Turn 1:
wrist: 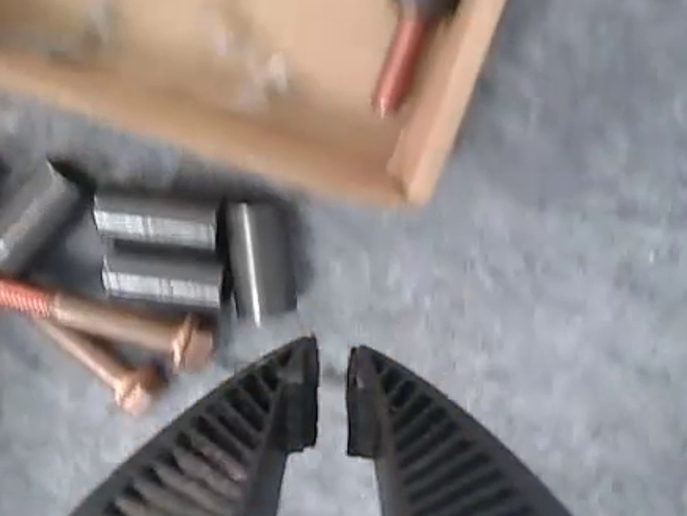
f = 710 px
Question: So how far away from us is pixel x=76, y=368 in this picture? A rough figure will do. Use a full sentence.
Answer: The distance from the camera to pixel x=76, y=368 is 23 centimeters.

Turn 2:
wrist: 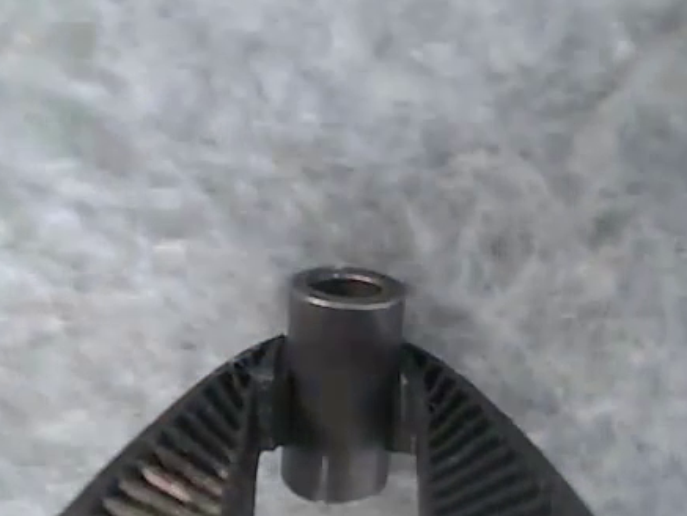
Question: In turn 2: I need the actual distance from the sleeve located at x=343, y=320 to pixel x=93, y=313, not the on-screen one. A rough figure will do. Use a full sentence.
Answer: Pixel x=93, y=313 lies at a distance from the sleeve located at x=343, y=320 of about 4 centimeters.

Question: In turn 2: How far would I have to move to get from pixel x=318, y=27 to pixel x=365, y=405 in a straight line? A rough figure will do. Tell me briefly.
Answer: Straight-line distance, pixel x=318, y=27 to pixel x=365, y=405: 6 centimeters.

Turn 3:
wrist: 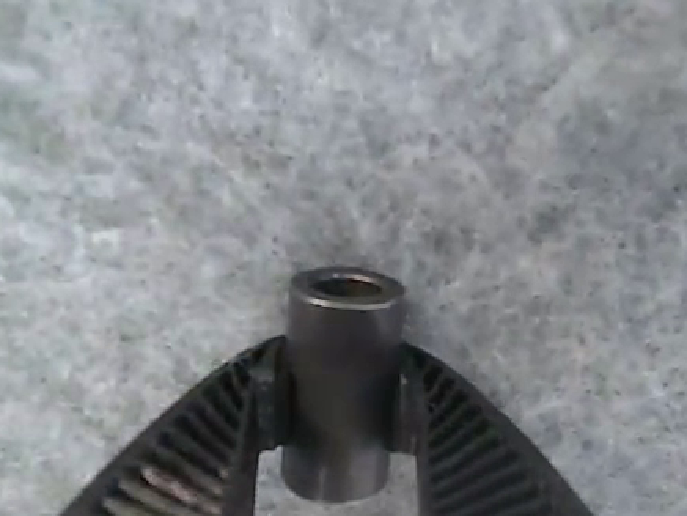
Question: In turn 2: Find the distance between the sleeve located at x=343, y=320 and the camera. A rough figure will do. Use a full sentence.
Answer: The camera is separated from the sleeve located at x=343, y=320 by 10 centimeters.

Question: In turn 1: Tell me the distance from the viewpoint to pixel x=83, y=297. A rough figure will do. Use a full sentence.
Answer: The distance between the lens and pixel x=83, y=297 is 22 centimeters.

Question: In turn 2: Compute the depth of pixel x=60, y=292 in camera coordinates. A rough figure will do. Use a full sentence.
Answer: Measured from the camera, pixel x=60, y=292 is 12 centimeters away.

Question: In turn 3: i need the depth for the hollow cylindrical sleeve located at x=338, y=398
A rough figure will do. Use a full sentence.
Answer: Seen from the camera, the hollow cylindrical sleeve located at x=338, y=398 lies at a depth of 11 centimeters.

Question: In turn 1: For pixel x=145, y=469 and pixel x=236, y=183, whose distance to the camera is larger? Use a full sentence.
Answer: Given pixel x=145, y=469 and pixel x=236, y=183, the farther one from the lens is pixel x=236, y=183.

